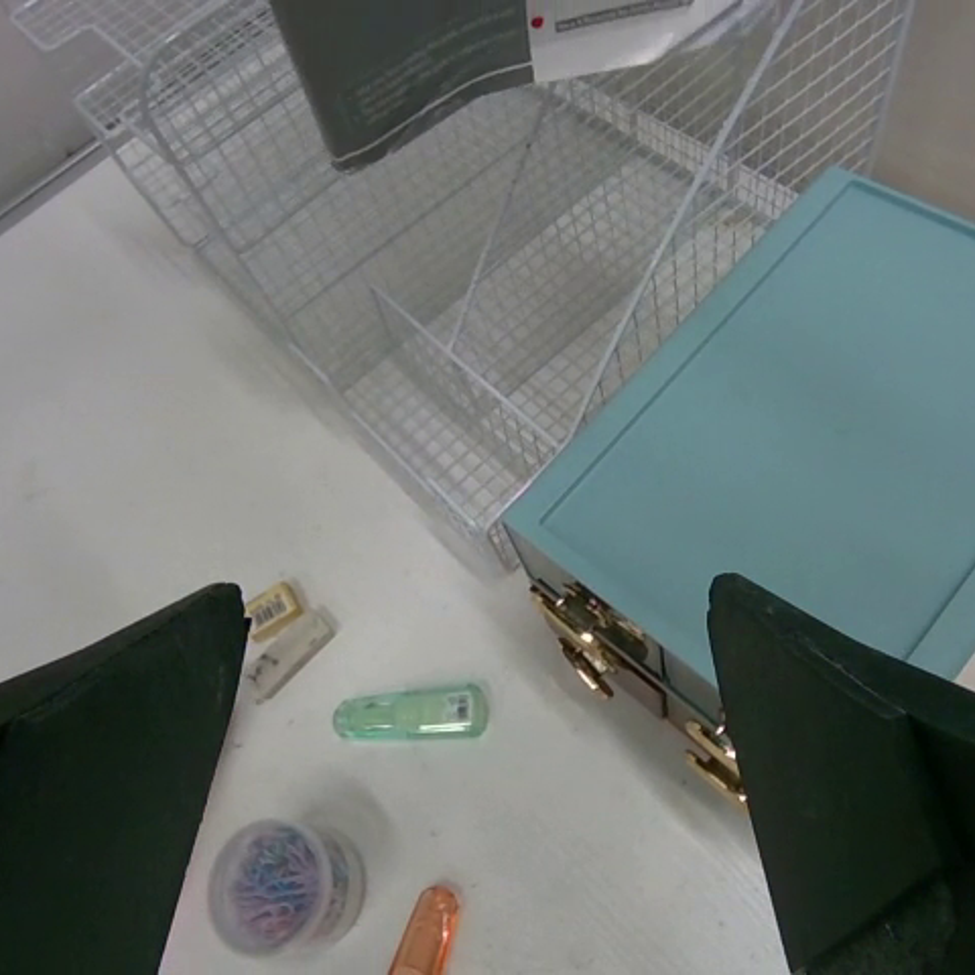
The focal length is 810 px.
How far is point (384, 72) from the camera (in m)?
0.289
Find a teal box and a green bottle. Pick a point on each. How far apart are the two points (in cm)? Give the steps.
Teal box: at (872, 427), depth ≈ 31.0 cm
Green bottle: at (439, 711), depth ≈ 42.8 cm
Difference in the image plane ≈ 22.7 cm
Depth difference = 42.8 - 31.0 = 11.8 cm
Straight-line distance = √(difference in the image plane² + depth difference²) = √(22.7² + 11.8²) = 25.6 cm
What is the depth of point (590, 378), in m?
0.521
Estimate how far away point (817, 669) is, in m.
0.098
